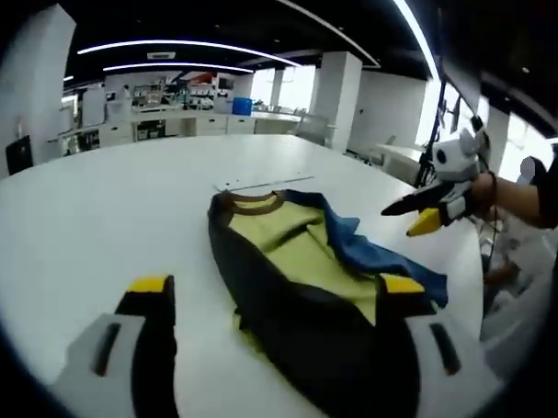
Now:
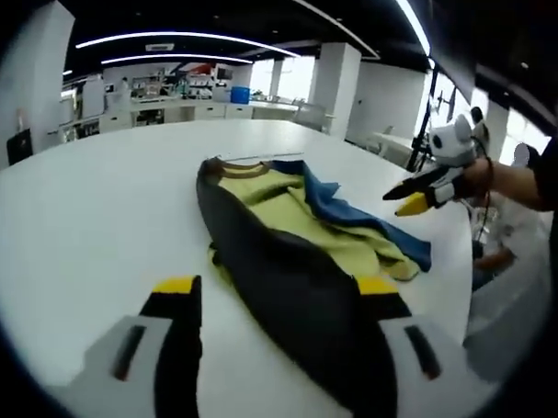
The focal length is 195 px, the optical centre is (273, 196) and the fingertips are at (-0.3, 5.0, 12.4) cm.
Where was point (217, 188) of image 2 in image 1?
[231, 233]
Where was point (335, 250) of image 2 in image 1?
[362, 300]
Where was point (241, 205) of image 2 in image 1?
[259, 253]
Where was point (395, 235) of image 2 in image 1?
[415, 271]
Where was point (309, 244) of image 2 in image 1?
[335, 298]
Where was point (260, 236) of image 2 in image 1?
[284, 294]
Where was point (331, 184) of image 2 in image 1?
[351, 219]
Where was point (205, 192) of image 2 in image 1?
[219, 239]
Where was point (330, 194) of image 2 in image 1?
[351, 232]
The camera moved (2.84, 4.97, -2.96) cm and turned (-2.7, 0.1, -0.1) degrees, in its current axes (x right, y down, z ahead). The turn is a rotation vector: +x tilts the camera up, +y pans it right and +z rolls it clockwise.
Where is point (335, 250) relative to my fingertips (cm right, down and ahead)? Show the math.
Same point in image 1: (362, 300)
Lens distortion: too large to triangulate
Depth ≈ 22.6 cm
Right of the camera ≈ 7.8 cm
Down from the camera ≈ 6.6 cm
Offset = (right, down, depth) - fingertips = (7.8, 6.6, 22.6) - (-0.3, 5.0, 12.4) = (8.1, 1.6, 10.2) cm
Between the fingers? no
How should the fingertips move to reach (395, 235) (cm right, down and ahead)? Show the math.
Same point in image 1: (415, 271)
Lens distortion: too large to triangulate
Depth ≈ 27.2 cm
Right of the camera ≈ 20.4 cm
Down from the camera ≈ 6.5 cm
Offset = (right, down, depth) - fingertips = (20.4, 6.5, 27.2) - (-0.3, 5.0, 12.4) = (20.7, 1.5, 14.8) cm
Between the fingers? no
